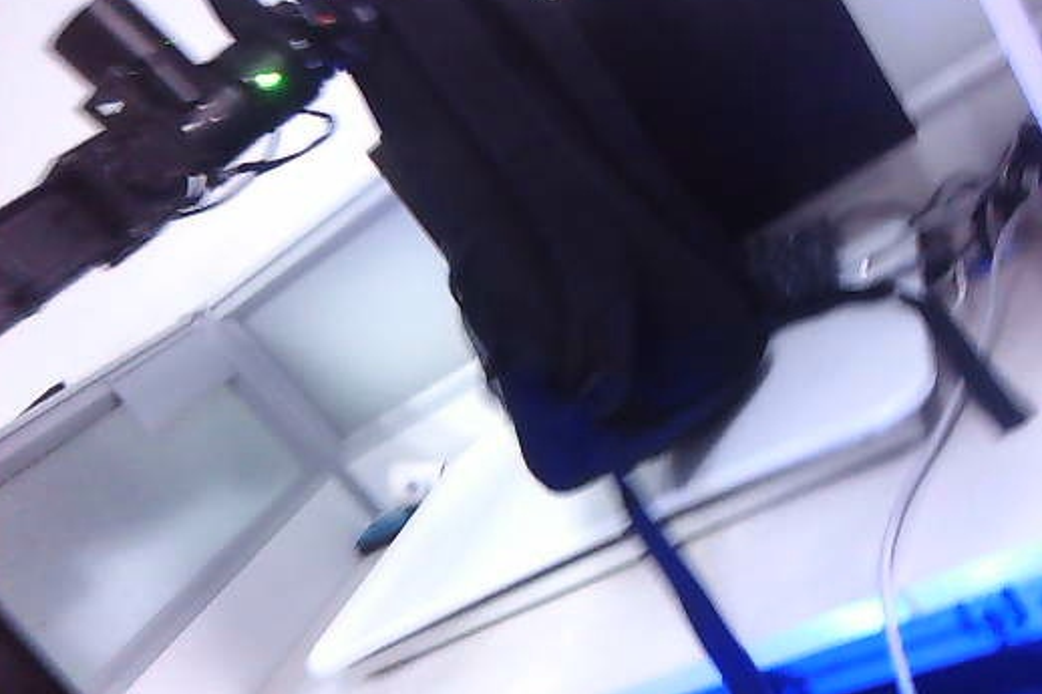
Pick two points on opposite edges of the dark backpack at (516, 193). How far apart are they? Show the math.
True size ≈ 20.9 cm
Edge pixels: (433, 235), (640, 132)
Size in the image = √((640 − 433)² + (235 − 132)²) = 231 px
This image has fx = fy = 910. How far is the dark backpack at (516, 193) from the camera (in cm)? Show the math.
Distance from the camera = focal length × true size / size in the image = 910 × 20.9 / 231 = 82.3 cm
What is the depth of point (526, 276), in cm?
77.9
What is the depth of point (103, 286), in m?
1.39
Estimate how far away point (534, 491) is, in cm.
103.1
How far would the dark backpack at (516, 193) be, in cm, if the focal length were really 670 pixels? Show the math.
Distance from the camera = focal length × true size / size in the image = 670 × 20.9 / 231 = 60.6 cm
